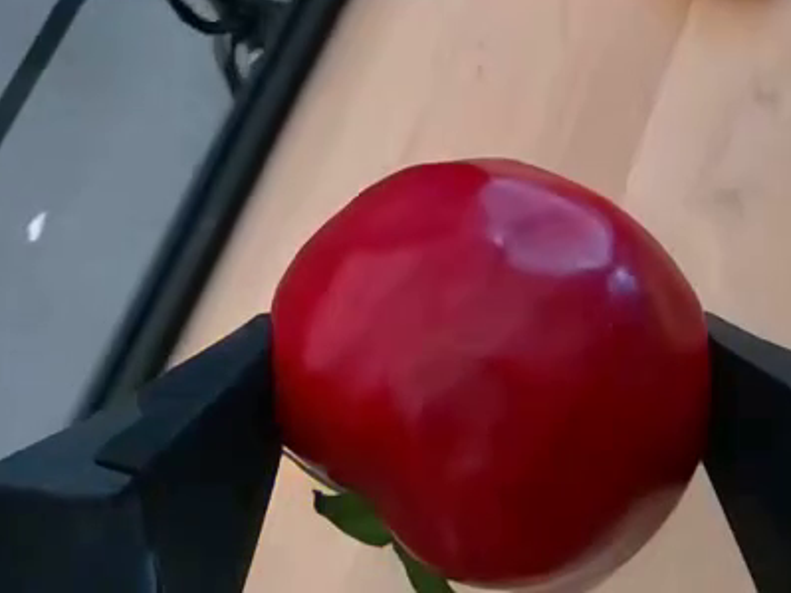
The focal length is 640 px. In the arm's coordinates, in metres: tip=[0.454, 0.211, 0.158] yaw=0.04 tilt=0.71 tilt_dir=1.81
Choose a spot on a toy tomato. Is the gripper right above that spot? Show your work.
Toy tomato: pixel (490, 342)
Spot straight below the gripper: (486, 354)
Error right in the picture ≈ 0.003 m
Error up in the picture ≈ -0.005 m
Picture right, in the arm's axes = (cos(yaw), sin(yaw)) = (cos(0.04), sin(0.04)) = (0.999, 0.040)
Picture up, in the arm's axes = (-sin(yaw), cos(yaw)) = (-0.040, 0.999)
Move = error right × picture right + error up × picture up = 0.003 × (0.999, 0.040) + (-0.005) × (-0.040, 0.999) = (0.003, -0.005) m
Goal = tip + move = (0.454, 0.211) + (0.003, -0.005) = (0.457, 0.206) m
Distance to move = √(0.003² + (-0.005)²) = 0.006 m
Lined up (within 0.02 m)? 0.006 < 0.02, so yes
